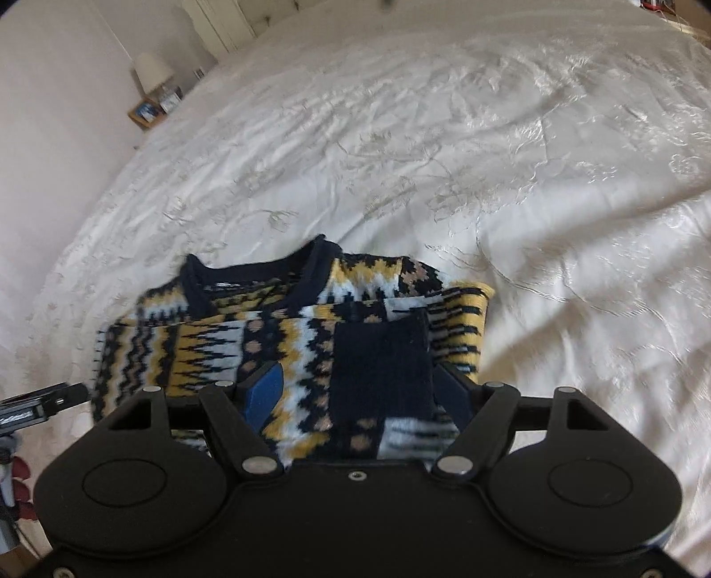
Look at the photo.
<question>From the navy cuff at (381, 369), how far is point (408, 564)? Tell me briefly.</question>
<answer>Point (408, 564) lies at a distance from the navy cuff at (381, 369) of about 16.8 cm.</answer>
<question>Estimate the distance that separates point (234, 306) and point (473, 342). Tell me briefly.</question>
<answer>The estimated distance from point (473, 342) to point (234, 306) is 21.0 cm.</answer>
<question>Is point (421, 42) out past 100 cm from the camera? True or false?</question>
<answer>False.</answer>
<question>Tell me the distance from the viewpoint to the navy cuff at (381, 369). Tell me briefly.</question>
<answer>From where the picture was taken, the navy cuff at (381, 369) is about 20.2 cm away.</answer>
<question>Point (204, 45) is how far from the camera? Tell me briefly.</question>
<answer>Point (204, 45) sits 120.5 cm from the camera.</answer>
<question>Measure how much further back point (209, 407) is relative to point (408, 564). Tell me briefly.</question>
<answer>Behind point (408, 564), at a greater camera distance, sits point (209, 407), by 4.3 cm.</answer>
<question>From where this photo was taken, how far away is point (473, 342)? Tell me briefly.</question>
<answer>Seen from the camera, point (473, 342) lies at a depth of 18.4 cm.</answer>
